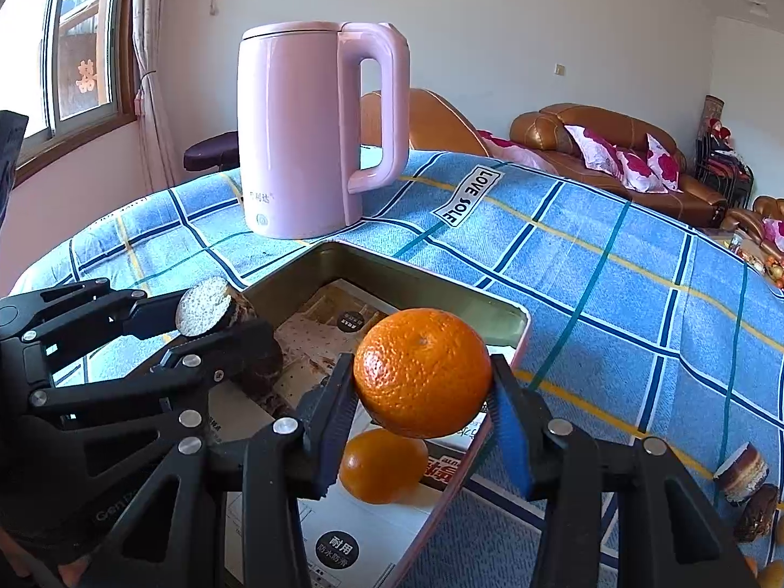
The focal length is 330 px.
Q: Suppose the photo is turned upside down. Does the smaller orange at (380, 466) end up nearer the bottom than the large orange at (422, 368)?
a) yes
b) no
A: b
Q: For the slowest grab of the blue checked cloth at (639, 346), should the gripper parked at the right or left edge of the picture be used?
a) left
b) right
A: a
